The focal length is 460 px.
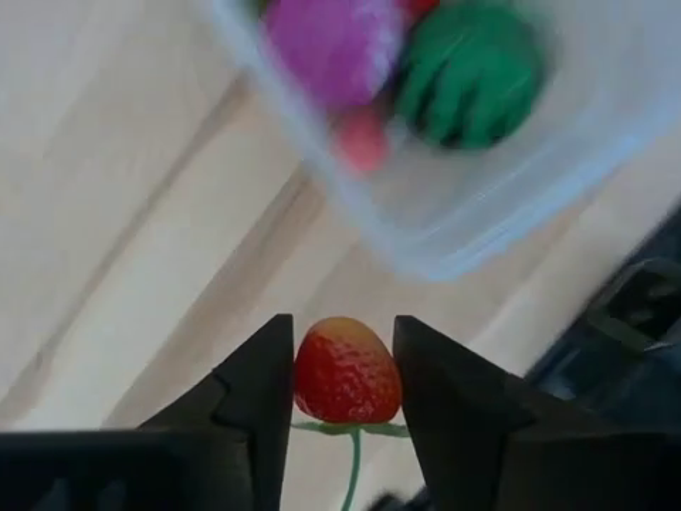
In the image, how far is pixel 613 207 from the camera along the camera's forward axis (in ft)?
0.878

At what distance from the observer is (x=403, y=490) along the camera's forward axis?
0.284m

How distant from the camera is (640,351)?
245 millimetres

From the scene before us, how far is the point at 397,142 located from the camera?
0.747ft

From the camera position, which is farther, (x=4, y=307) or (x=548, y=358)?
(x=548, y=358)

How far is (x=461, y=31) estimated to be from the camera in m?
0.171

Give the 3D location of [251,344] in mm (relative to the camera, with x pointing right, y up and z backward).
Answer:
(-17, -17, -87)

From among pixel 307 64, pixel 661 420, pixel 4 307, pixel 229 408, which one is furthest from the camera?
pixel 661 420

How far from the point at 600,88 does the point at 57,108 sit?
0.264 m

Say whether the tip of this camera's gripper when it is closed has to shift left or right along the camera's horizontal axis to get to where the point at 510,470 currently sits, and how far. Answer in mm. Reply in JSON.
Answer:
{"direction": "right", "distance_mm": 19}

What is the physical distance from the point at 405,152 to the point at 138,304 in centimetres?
15.1

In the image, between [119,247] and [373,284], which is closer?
[119,247]

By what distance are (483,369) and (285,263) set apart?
16.3 cm

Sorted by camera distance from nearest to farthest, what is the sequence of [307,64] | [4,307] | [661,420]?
[307,64]
[4,307]
[661,420]

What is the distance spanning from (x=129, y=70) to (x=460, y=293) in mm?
199

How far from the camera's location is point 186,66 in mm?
198

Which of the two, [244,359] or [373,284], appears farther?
[373,284]

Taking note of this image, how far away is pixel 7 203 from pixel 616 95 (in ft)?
0.998

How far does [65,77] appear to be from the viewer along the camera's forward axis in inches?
7.39

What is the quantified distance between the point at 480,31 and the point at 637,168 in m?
0.152

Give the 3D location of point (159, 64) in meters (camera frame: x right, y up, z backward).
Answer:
(-0.079, 0.083, -0.195)

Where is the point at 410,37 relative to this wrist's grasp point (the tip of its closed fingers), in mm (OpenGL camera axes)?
(25, 106, -74)

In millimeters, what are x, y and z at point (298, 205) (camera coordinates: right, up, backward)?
(-21, 25, -225)

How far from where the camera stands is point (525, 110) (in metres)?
0.185

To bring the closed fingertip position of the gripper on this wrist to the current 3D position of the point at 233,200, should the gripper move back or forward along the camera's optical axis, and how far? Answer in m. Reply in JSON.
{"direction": "forward", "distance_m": 0.108}

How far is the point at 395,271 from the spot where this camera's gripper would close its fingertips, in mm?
140

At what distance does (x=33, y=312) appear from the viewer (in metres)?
0.208
